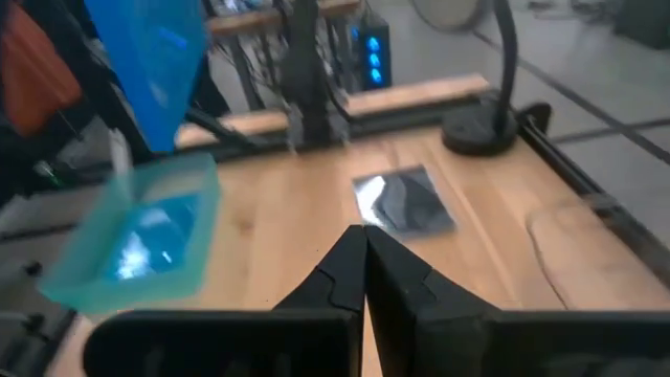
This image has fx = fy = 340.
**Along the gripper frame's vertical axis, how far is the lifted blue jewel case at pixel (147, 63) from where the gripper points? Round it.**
up: 5 cm

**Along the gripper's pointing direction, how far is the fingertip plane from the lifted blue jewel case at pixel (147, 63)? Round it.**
approx. 8 cm

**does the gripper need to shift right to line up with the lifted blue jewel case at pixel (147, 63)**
no

